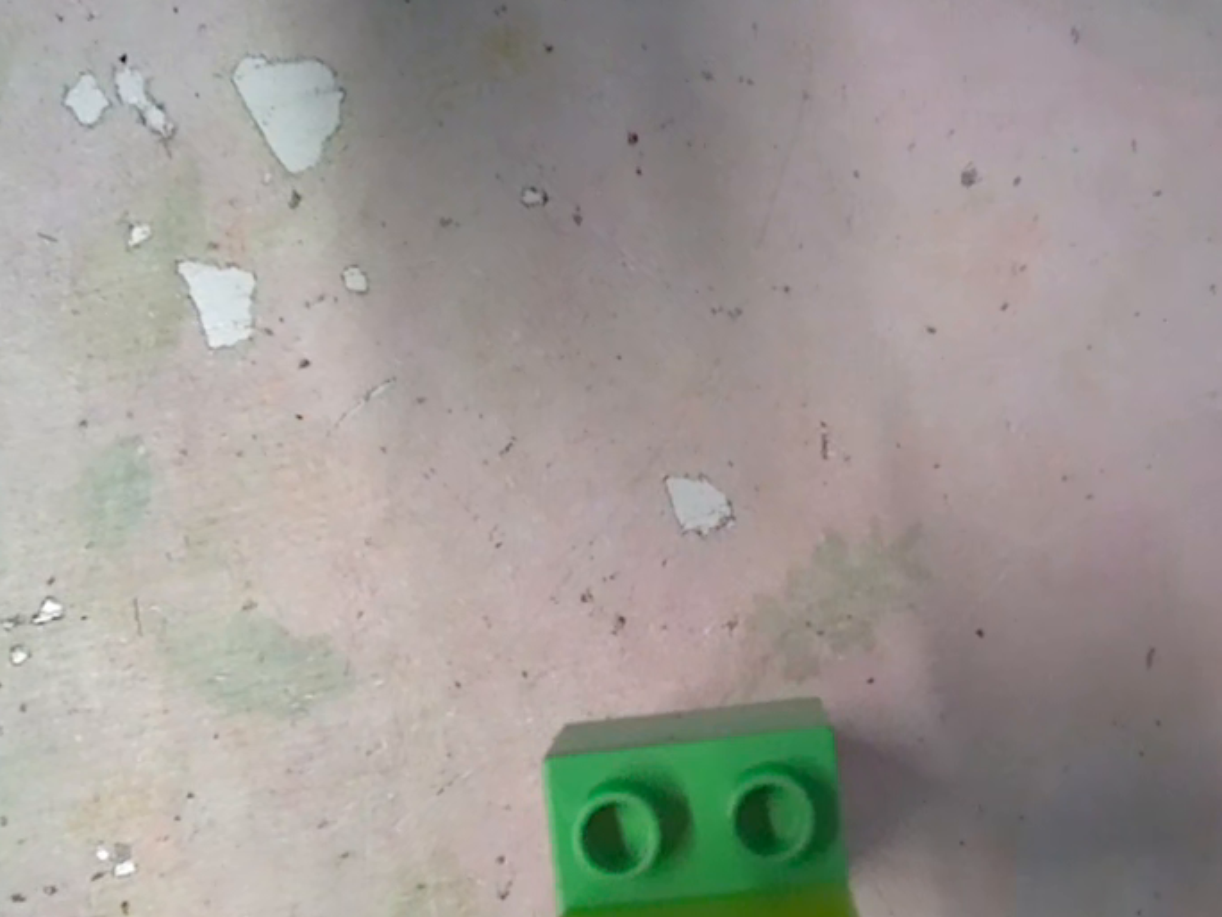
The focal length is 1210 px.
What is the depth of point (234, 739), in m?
0.230
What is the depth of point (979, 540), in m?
0.228
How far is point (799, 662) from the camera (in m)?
0.229
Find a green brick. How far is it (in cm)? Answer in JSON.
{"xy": [692, 805], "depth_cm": 10.9}
